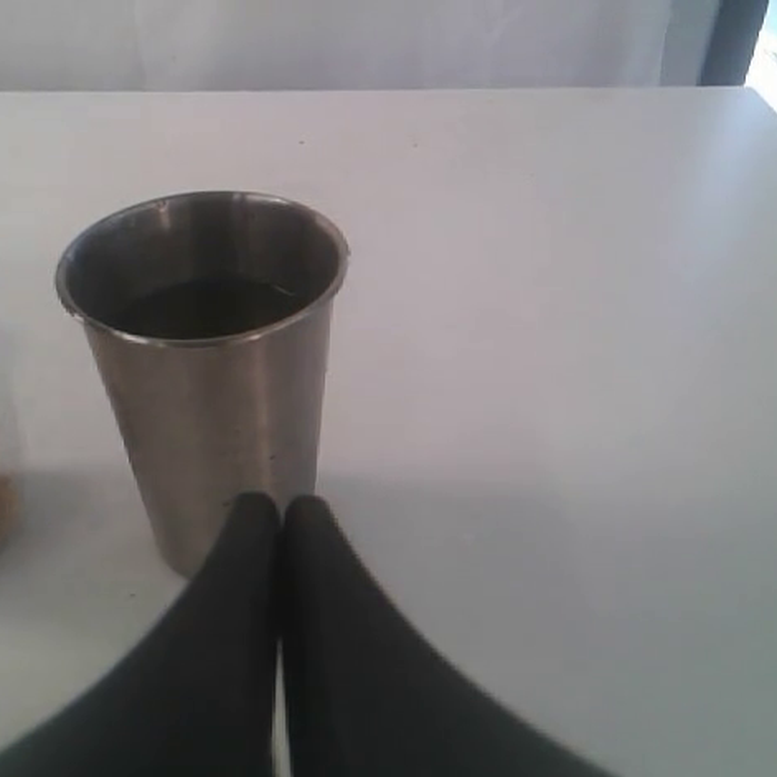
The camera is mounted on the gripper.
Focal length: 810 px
Looking down the gripper's axis, the fingertips are behind the steel tumbler by 106 millimeters.
With the gripper as reference, the steel tumbler sits to the left.
